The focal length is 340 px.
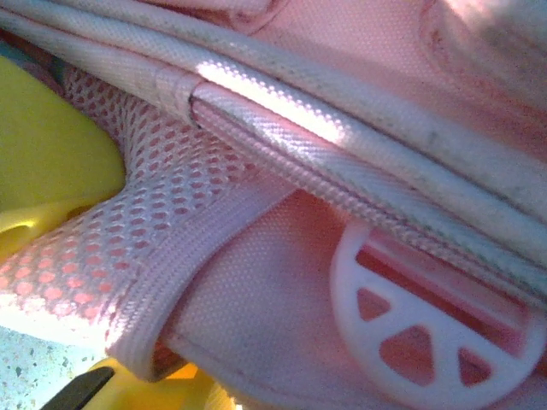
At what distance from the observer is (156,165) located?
69 mm

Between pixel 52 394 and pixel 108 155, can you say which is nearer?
pixel 108 155

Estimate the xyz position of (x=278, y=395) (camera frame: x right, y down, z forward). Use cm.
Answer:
(0.1, 2.9, 5.2)

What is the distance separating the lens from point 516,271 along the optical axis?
0.053m

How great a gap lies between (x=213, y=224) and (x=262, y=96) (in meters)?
0.024

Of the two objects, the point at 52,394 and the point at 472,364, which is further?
the point at 52,394

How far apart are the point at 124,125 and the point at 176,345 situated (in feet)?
0.157

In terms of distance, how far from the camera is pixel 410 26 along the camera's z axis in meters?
0.060

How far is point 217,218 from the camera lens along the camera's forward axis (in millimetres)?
61

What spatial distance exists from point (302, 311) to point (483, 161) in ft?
0.127

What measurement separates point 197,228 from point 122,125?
3.2cm

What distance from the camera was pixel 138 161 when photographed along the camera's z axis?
0.227 feet

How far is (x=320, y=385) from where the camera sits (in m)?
0.054

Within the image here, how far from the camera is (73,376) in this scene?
15.5 cm

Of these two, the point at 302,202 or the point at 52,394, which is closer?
the point at 302,202

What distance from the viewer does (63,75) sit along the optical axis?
0.076 meters

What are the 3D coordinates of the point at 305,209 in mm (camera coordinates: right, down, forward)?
(6, 0, 65)
